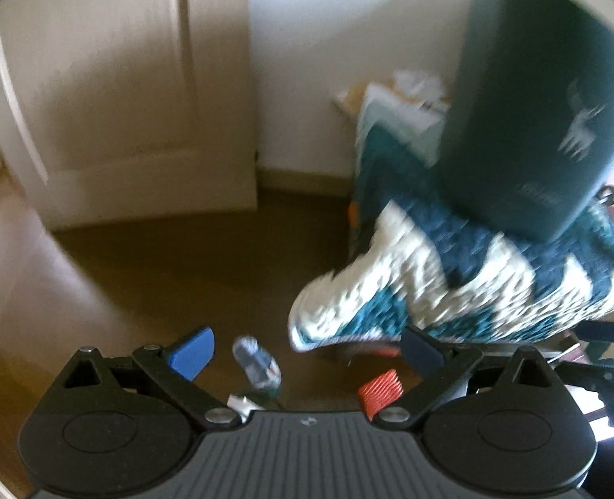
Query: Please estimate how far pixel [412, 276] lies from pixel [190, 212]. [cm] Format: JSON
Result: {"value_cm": 68.0}
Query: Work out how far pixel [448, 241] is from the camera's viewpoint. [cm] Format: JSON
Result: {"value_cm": 28.6}
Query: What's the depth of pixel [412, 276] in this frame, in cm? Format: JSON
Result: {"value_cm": 29.0}
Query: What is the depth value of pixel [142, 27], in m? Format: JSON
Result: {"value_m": 0.383}
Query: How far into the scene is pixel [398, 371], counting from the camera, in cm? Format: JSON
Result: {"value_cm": 57.0}
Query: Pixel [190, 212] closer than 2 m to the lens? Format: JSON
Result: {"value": true}
